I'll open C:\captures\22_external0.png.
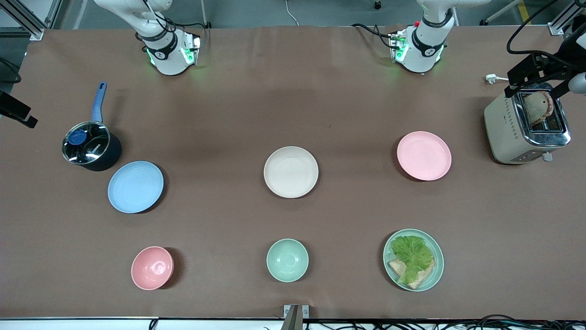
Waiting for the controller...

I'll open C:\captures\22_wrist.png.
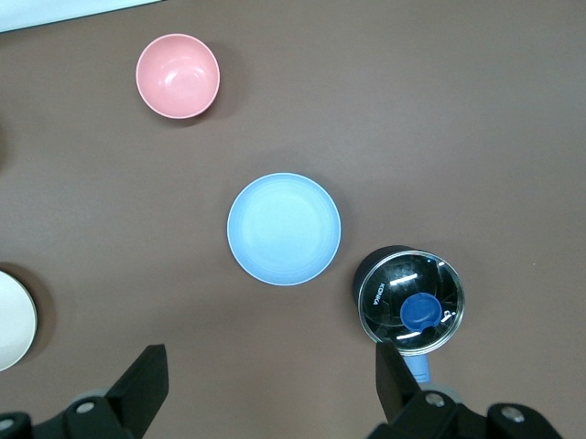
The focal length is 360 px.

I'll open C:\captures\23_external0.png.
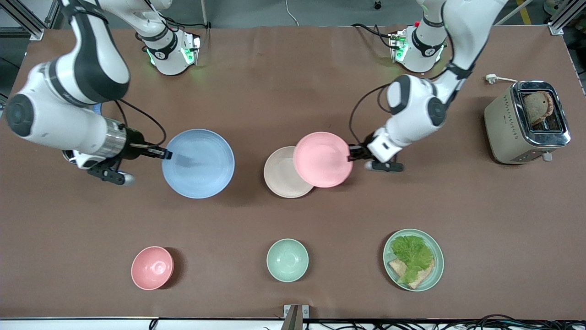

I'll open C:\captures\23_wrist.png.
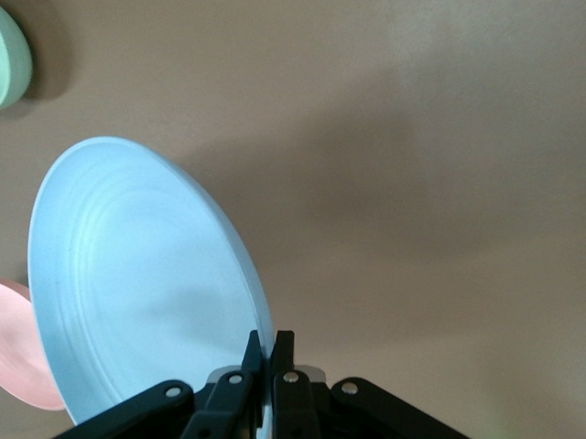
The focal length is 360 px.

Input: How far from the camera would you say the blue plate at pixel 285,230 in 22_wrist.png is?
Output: 639 mm
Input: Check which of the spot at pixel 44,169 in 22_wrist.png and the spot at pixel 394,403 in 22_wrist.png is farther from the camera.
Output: the spot at pixel 44,169 in 22_wrist.png
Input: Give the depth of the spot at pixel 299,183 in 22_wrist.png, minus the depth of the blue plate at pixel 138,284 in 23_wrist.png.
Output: 411 mm
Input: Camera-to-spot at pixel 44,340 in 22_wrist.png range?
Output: 651 mm
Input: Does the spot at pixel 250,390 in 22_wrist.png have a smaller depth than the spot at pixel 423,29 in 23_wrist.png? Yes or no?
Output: no
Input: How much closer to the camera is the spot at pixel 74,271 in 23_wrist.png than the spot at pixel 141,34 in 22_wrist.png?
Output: 385 mm
